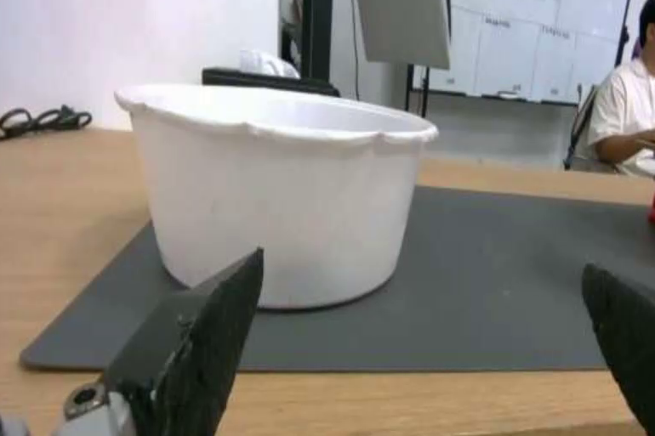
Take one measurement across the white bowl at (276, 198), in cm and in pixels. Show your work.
Physical size ~ 17.9 cm
Endpoints: (147, 184), (407, 214)
Size in the image = sqrt((407 - 147)**2 + (214 - 184)**2) = 262 px
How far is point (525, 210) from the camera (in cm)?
57.9
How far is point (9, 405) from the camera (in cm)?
20.1
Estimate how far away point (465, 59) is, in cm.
288.1
